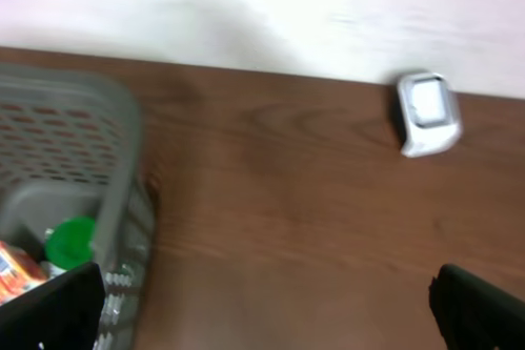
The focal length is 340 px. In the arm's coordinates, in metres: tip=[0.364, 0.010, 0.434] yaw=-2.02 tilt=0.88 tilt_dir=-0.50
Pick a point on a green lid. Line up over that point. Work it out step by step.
Green lid: at (67, 245)
Where the gripper would land: (242, 308)
Offset right in the picture ~ -0.216 m
Offset up in the picture ~ 0.064 m
Picture right, in the arm's axes = (cos(yaw), sin(yaw)) = (cos(-2.02), sin(-2.02)) = (-0.434, -0.901)
Picture up, in the arm's axes = (-sin(yaw), cos(yaw)) = (0.901, -0.434)
Move = offset right * picture right + offset up * picture up = -0.216 * (-0.434, -0.901) + 0.064 * (0.901, -0.434) = (0.151, 0.167) m
New position = tip + move = (0.364, 0.010) + (0.151, 0.167) = (0.515, 0.177) m
Length of the move = sqrt(0.151**2 + 0.167**2) = 0.225 m
Lined up already (within 0.02 m)? 0.225 >= 0.02, so no
